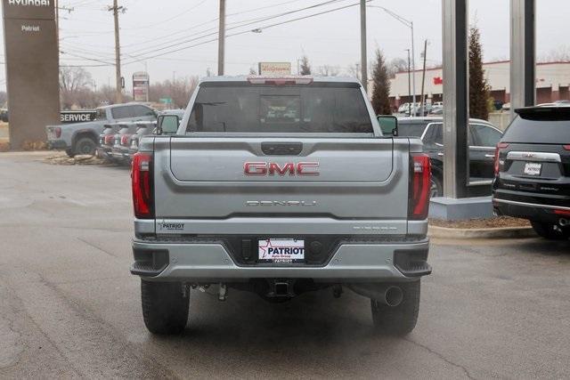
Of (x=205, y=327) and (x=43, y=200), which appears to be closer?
(x=205, y=327)

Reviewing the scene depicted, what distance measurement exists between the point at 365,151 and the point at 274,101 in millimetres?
1888

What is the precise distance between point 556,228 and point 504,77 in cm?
6549

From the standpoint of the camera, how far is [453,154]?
38.9 ft

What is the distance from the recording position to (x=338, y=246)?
16.6ft

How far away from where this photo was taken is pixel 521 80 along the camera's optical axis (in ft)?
40.1

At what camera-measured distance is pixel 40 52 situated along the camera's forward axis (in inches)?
1524

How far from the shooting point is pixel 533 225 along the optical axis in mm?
10594

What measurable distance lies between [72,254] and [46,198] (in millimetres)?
7656

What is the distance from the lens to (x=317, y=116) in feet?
22.1

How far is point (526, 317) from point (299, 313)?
6.58 feet

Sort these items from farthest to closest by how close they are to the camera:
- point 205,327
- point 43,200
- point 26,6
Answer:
point 26,6, point 43,200, point 205,327

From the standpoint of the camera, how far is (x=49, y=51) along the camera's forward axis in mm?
38844

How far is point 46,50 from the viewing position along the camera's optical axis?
3881 centimetres

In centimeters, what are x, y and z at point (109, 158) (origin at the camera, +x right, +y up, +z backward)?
(-625, 111, -2606)

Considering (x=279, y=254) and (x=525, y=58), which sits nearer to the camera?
(x=279, y=254)

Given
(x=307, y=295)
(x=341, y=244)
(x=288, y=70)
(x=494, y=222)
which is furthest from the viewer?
(x=288, y=70)

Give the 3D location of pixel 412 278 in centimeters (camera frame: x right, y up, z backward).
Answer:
(90, -62, -514)

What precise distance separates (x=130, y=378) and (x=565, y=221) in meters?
5.91

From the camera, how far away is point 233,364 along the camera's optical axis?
5211mm

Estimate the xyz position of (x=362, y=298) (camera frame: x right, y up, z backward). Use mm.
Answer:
(770, -1074, -7246)

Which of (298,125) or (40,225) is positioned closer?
(298,125)

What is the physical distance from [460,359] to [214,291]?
1930 mm
